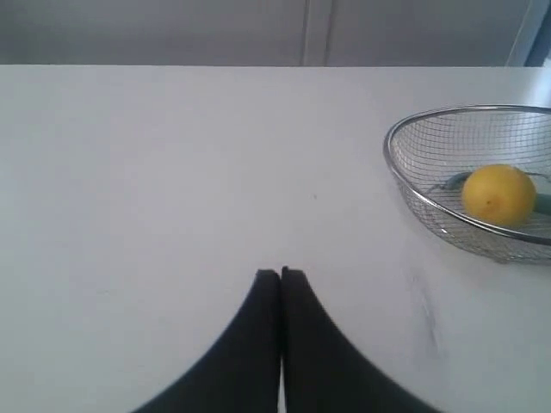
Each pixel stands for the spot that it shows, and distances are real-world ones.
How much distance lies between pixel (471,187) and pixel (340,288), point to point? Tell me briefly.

Looks like 5.9 inches.

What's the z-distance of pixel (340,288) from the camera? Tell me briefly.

The camera is 12.8 inches from pixel (340,288).

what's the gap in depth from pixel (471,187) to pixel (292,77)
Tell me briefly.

Depth difference is 12.3 inches.

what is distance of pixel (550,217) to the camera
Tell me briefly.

Depth: 15.7 inches.

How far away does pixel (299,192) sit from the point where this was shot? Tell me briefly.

It's 16.7 inches away.

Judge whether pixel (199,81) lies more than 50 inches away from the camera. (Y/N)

N.

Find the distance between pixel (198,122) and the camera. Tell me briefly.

That's 21.1 inches.

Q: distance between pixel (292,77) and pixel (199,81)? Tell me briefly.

About 5.8 inches apart.

